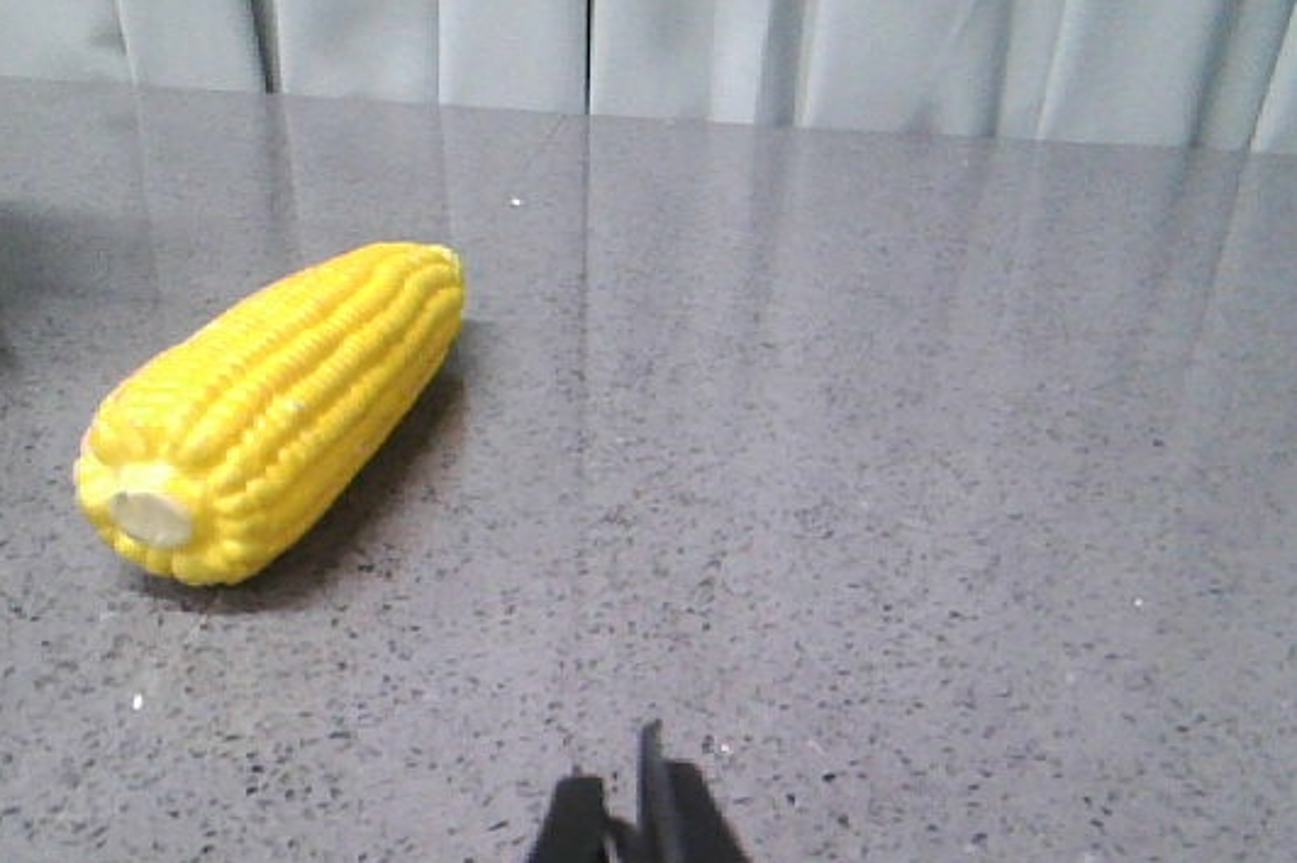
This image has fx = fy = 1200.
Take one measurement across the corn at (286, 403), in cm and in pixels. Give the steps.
Real size ≈ 5.0 cm
Endpoints: (207, 324), (355, 472)
Size in pixels = √((355 - 207)² + (472 - 324)²) = 209 px
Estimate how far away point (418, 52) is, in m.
0.728
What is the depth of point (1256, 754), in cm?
23.6
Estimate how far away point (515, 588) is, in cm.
27.7
